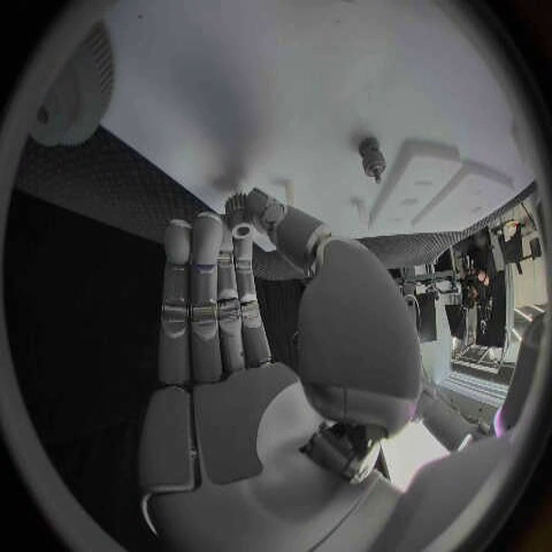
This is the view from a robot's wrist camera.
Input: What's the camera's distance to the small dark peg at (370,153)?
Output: 2.7 inches
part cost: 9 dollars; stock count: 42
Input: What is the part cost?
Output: 9 dollars
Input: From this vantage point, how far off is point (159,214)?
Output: 5.6 inches
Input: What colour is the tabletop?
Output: light grey
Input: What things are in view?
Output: robot hand, small gear, dark metal fitting, pale table, larger toothed wheel, background equipment
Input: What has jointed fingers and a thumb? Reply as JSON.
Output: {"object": "robot hand"}
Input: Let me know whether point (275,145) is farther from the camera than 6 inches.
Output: no
